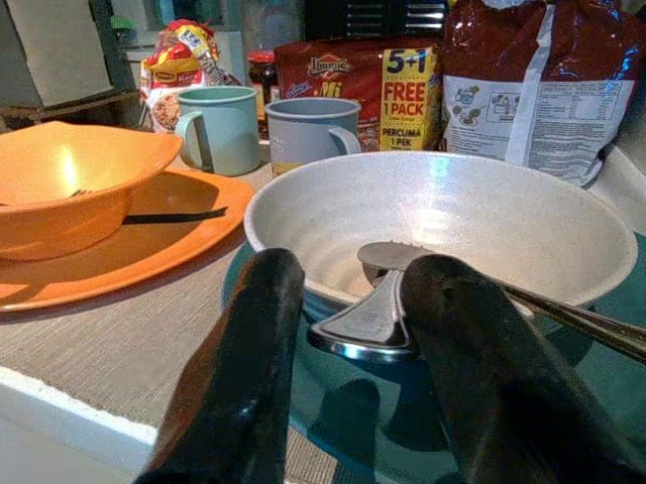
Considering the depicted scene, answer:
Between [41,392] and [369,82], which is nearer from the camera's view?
[41,392]

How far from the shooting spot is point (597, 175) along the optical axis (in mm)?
372

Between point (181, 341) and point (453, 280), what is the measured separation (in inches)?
6.47

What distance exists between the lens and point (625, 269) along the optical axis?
0.429ft

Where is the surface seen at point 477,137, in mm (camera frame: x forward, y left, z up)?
(378, -145, 93)

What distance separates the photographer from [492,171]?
0.752ft

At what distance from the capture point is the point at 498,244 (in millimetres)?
218

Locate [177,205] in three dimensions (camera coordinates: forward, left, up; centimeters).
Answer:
(34.3, 12.2, 2.7)

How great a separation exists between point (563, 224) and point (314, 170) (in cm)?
12.9

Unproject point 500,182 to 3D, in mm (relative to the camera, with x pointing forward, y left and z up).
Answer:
(225, -98, 31)

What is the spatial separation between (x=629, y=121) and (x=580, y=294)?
1.040ft

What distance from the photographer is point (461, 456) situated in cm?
7.1

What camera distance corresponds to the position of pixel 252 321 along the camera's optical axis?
68 mm

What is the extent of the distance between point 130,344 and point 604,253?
0.22 metres

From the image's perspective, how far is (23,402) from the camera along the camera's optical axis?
183 millimetres

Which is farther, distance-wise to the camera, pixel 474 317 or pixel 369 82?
pixel 369 82

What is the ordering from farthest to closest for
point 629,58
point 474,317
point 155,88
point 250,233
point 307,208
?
point 155,88 → point 629,58 → point 307,208 → point 250,233 → point 474,317

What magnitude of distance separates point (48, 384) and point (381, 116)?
356 millimetres

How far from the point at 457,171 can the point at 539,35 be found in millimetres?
188

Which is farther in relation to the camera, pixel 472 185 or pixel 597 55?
pixel 597 55

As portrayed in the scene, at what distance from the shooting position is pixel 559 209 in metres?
0.19

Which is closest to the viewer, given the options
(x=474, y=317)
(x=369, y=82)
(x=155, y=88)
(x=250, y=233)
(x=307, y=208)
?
(x=474, y=317)

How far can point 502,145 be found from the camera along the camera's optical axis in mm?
373
